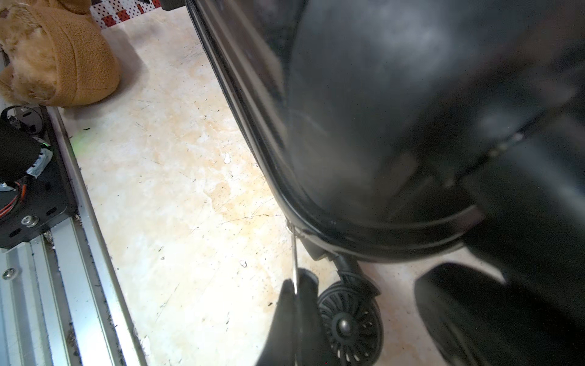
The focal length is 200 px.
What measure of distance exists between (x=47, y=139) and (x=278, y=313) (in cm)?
41.0

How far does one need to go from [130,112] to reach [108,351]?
297 millimetres

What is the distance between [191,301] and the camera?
0.671ft

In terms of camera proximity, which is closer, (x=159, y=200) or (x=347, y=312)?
(x=347, y=312)

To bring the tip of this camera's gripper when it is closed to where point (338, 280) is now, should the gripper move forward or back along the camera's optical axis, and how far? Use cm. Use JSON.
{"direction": "forward", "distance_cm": 11.1}

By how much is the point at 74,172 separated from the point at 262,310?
30.1 centimetres

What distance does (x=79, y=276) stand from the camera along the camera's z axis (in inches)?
8.51

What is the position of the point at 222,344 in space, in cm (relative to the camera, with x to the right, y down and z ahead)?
(-6.3, 14.0, 18.7)

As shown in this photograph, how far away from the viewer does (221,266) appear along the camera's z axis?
8.61 inches

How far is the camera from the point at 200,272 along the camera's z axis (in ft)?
0.711

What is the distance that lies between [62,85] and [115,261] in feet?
0.781

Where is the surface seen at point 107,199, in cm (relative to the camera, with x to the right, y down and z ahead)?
(-23.2, 2.2, 25.8)

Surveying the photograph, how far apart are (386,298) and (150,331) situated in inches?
9.00

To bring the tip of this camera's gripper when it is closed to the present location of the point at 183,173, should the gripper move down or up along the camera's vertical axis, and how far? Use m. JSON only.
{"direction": "up", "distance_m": 0.059}

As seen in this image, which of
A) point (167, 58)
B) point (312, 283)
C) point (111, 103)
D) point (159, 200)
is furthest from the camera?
point (167, 58)

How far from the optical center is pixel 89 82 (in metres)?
0.301

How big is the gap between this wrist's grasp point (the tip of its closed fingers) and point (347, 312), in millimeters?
117

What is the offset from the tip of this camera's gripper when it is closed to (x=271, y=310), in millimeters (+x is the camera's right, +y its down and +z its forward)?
(-20, 67, 104)

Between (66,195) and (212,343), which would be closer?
(212,343)

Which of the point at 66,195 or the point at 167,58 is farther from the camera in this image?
the point at 167,58

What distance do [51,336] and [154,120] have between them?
0.256 meters

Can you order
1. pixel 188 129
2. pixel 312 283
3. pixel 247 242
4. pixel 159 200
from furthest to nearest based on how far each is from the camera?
pixel 188 129, pixel 159 200, pixel 247 242, pixel 312 283

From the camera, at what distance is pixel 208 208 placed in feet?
0.817

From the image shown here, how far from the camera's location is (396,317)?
0.194m

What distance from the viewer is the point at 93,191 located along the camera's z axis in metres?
0.263

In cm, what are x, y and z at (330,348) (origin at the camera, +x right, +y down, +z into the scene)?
(1.2, 4.9, 6.4)

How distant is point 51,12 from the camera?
26.7 cm
